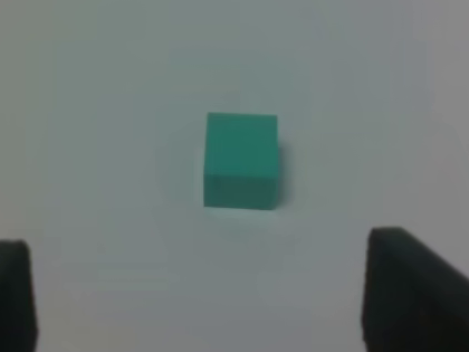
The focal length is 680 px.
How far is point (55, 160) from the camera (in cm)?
41.4
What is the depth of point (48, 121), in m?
0.431
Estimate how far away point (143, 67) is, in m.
0.455
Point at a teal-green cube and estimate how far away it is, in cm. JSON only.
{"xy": [241, 163], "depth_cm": 36.8}
